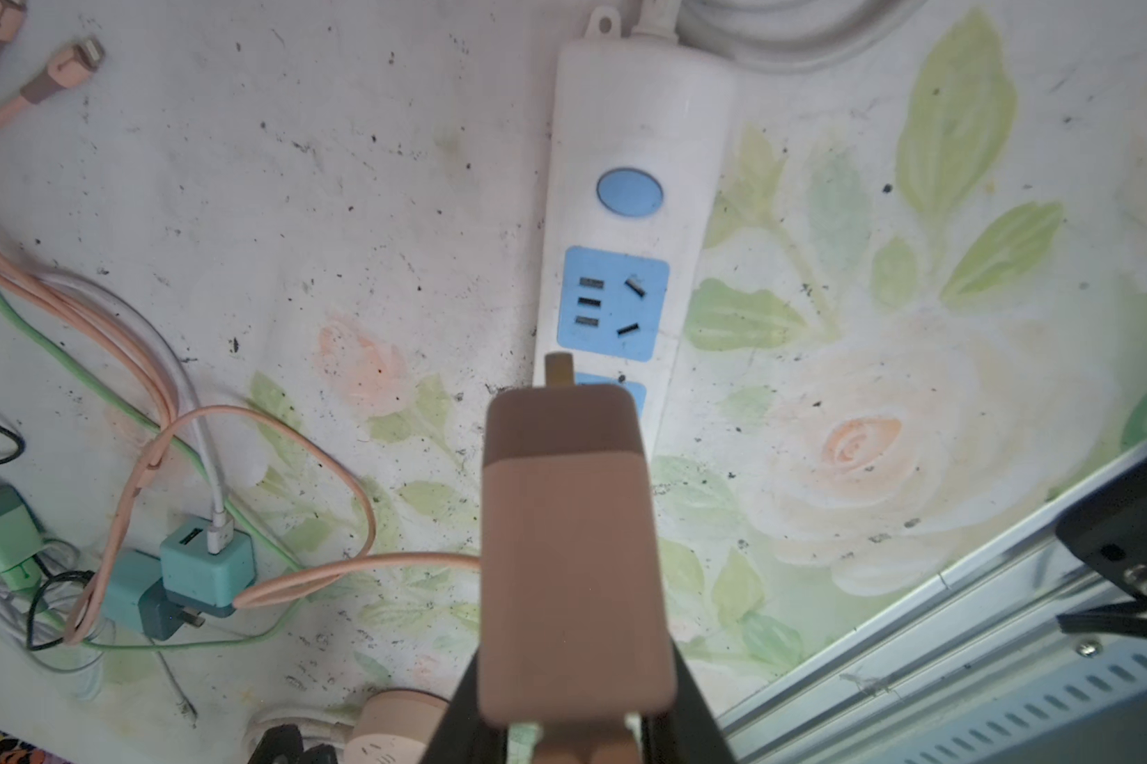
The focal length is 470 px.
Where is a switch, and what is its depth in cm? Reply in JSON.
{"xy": [630, 193], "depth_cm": 14.0}
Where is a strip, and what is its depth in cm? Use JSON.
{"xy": [634, 122], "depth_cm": 13.2}
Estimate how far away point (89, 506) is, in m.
0.296
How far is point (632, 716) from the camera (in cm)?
6.9
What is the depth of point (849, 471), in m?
0.205
